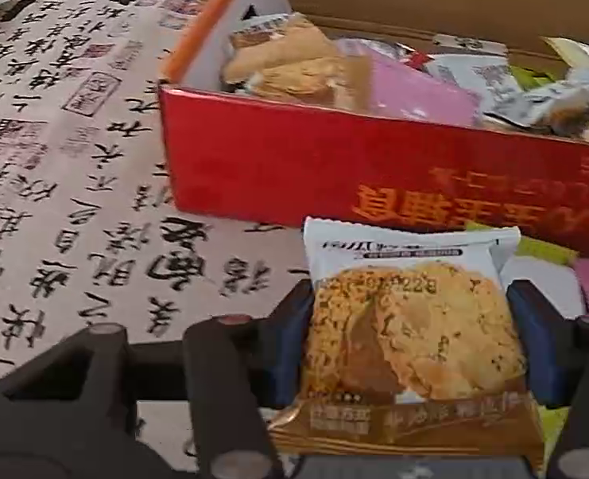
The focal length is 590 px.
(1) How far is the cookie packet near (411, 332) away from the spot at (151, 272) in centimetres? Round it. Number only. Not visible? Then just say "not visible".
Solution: 16
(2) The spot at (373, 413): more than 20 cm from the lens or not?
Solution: No.
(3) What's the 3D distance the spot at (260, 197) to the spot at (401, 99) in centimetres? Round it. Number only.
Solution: 8
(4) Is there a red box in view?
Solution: Yes.
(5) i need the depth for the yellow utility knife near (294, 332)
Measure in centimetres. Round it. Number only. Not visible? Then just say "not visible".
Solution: not visible
